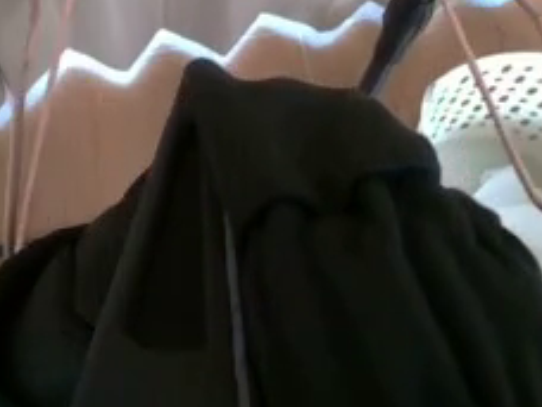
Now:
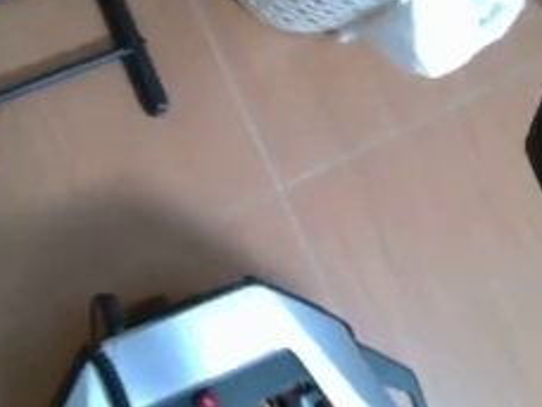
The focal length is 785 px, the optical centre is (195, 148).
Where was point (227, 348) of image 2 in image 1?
out of view
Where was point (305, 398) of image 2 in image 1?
out of view
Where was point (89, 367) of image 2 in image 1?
out of view
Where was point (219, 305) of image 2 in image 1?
out of view
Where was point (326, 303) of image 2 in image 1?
out of view
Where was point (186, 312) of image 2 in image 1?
out of view
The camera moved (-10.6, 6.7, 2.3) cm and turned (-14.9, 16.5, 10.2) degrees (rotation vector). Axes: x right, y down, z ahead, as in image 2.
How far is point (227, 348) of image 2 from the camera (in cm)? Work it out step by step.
In image 1: out of view, so can't triangulate
Depth by eye ≈ 101.1 cm
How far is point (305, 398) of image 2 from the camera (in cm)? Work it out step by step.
In image 1: out of view, so can't triangulate
Depth by eye ≈ 103.5 cm
